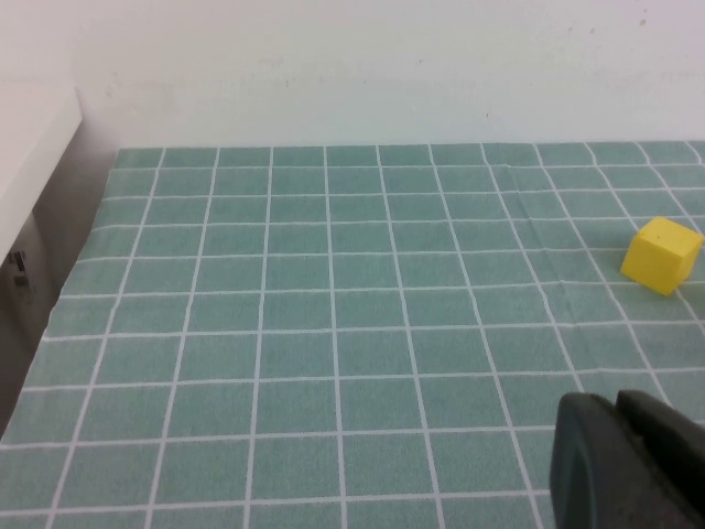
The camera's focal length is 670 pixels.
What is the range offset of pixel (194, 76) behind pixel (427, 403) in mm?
My estimate is 190 mm.

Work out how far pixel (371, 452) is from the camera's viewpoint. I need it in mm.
363 mm, roughly.

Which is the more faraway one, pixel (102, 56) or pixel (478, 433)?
pixel (102, 56)

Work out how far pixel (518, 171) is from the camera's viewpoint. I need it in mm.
The depth is 601 mm.

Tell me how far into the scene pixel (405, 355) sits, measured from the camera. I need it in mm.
Its depth is about 419 mm.

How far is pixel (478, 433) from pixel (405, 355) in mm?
roughly 70 mm

